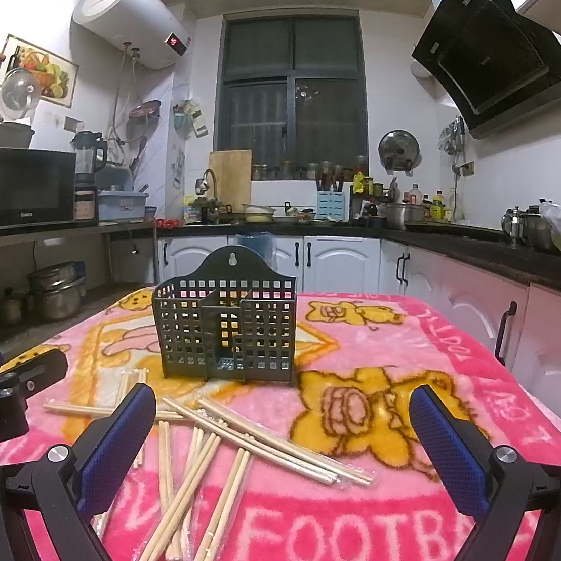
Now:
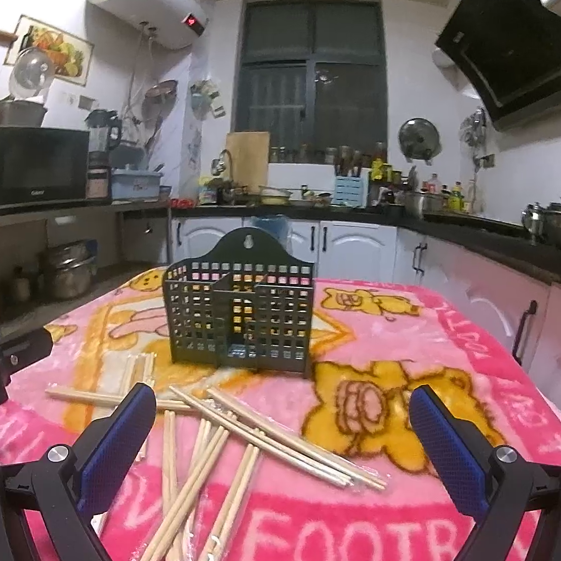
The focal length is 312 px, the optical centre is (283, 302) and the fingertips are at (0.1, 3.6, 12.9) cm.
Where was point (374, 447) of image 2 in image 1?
[360, 447]
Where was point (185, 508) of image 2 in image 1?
[182, 507]
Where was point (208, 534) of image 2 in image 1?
[205, 531]
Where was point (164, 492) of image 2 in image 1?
[162, 495]
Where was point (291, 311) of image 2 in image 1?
[275, 323]
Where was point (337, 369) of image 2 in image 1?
[322, 377]
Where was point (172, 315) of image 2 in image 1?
[162, 332]
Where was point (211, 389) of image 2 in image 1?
[203, 399]
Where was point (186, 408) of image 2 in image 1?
[179, 418]
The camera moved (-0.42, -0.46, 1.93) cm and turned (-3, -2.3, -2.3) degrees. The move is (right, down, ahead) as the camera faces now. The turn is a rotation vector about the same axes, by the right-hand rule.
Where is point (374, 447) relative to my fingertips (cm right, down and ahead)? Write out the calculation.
Match in image 1: (360, 447)
Lens distortion: too large to triangulate
Estimated depth ≈ 24.0 cm
Right of the camera ≈ 7.9 cm
Down from the camera ≈ 12.6 cm
Offset = (right, down, depth) − fingertips = (7.9, 12.6, 24.0) − (0.1, 3.6, 12.9) = (7.8, 9.0, 11.1) cm
If I closed now, would that point be between the fingertips? no
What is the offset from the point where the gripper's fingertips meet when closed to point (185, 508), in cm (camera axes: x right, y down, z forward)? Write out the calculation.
Match in image 1: (182, 507)
Lens distortion: large, but it has little effect on this depth
With the camera's turn undone = (182, 507) rotated by (3, 2.3, 2.3) degrees = (191, 478)
Parallax in y = 478 − 508 = -30 px
Pixels from centre = 478 − 302 = 176 px
Depth = (focal length × move down − pixels from centre × move ahead) / parallax = (312 × (-0.46) − 176 × 1.93) / (-30) = (-143.52 − 339.68) / (-30) = -483.2 / (-30) = 16.1 cm
Right of the camera ≈ -6.3 cm
Down from the camera ≈ 13.3 cm
Offset = (right, down, depth) − fingertips = (-6.3, 13.3, 16.1) − (0.1, 3.6, 12.9) = (-6.4, 9.7, 3.2) cm
If I closed now, would that point be between the fingertips? no
